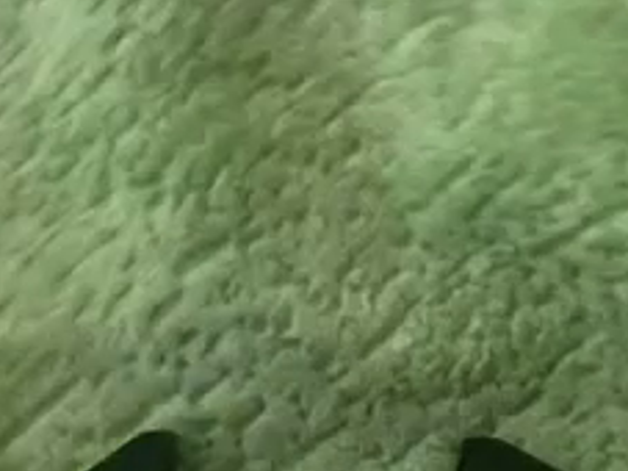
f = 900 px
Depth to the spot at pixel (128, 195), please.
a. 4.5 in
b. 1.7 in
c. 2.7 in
a. 4.5 in
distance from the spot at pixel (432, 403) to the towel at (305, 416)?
0.6 in
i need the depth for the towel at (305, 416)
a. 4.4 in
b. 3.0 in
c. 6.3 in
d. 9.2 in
a. 4.4 in
